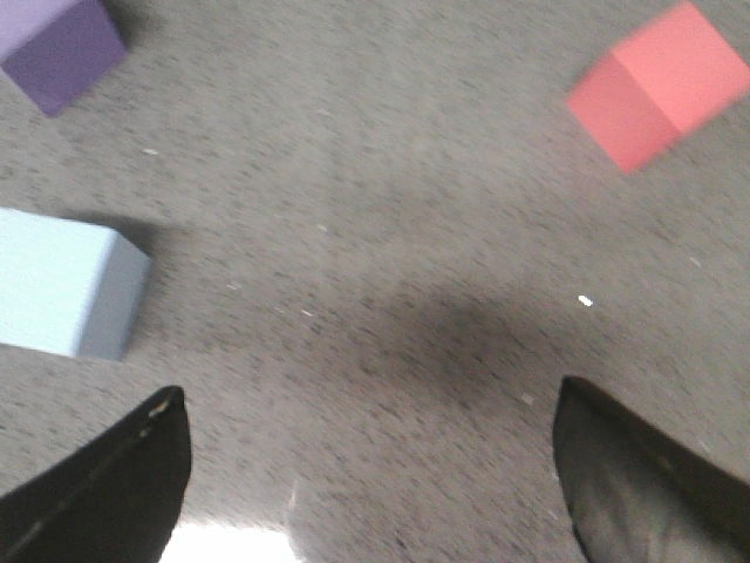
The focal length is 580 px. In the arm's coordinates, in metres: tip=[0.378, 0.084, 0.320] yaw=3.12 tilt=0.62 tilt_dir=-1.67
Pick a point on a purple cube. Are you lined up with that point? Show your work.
Purple cube: pixel (59, 43)
Going straight down, the gripper lands at: (365, 424)
Gap right in the image ≈ -0.156 m
Gap up in the image ≈ 0.194 m
Image right, in the arm's axes = (cos(yaw), sin(yaw)) = (cos(3.12), sin(3.12)) = (-1.000, 0.022)
Image up, in the arm's axes = (-sin(yaw), cos(yaw)) = (-0.022, -1.000)
Move = gap right * image right + gap up * image up = -0.156 * (-1.000, 0.022) + 0.194 * (-0.022, -1.000) = (0.152, -0.197) m
New position = tip + move = (0.378, 0.084) + (0.152, -0.197) = (0.530, -0.113) m
Length of the move = sqrt(0.152^2 + (-0.197)^2) = 0.249 m
Lined up (within 0.02 m)? 0.249 >= 0.02, so no
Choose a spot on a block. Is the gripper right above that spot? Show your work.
Block: pixel (670, 75)
Going straight down, the gripper lands at: (365, 424)
Gap right in the image ≈ 0.166 m
Gap up in the image ≈ 0.178 m
Image right, in the arm's axes = (cos(yaw), sin(yaw)) = (cos(3.12), sin(3.12)) = (-1.000, 0.022)
Image up, in the arm's axes = (-sin(yaw), cos(yaw)) = (-0.022, -1.000)
Move = gap right * image right + gap up * image up = 0.166 * (-1.000, 0.022) + 0.178 * (-0.022, -1.000) = (-0.170, -0.174) m
New position = tip + move = (0.378, 0.084) + (-0.170, -0.174) = (0.208, -0.090) m
Length of the move = sqrt((-0.170)^2 + (-0.174)^2) = 0.243 m
Lined up (within 0.02 m)? 0.243 >= 0.02, so no
